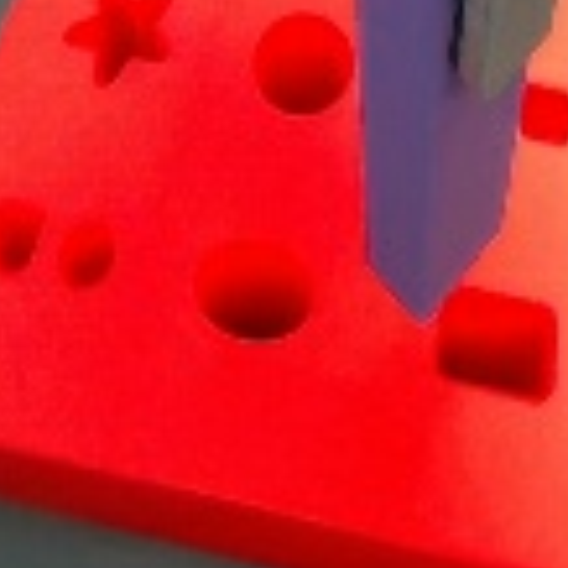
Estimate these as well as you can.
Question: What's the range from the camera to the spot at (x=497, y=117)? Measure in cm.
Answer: around 16.1 cm

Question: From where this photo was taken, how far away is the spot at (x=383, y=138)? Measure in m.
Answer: around 0.163 m

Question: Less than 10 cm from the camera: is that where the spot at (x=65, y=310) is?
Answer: no

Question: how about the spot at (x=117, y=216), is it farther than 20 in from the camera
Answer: no

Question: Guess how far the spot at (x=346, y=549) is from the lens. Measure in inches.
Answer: around 9.6 in

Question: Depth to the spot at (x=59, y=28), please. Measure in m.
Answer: around 0.296 m

